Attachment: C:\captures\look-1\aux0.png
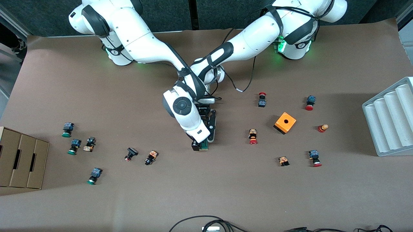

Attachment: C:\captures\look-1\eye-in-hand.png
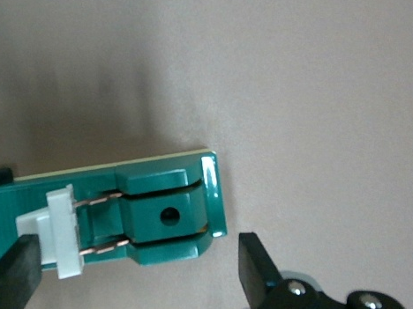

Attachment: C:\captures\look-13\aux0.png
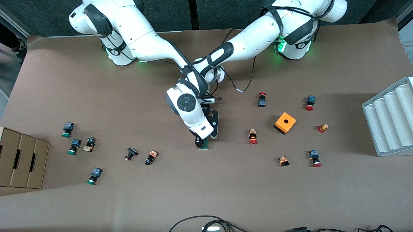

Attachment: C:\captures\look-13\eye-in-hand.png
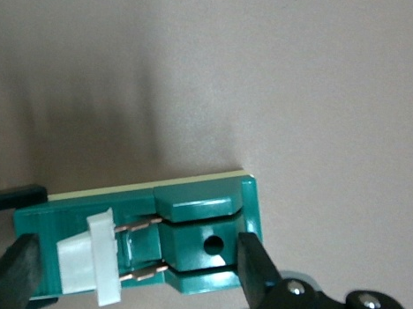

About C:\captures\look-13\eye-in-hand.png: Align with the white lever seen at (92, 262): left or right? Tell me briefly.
Easy: left.
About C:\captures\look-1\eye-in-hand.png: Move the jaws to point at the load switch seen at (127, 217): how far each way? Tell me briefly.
0.4 centimetres left and 1.7 centimetres up in the gripper frame.
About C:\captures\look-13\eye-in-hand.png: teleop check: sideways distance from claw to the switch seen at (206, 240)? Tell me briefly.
Something like 3.2 centimetres right.
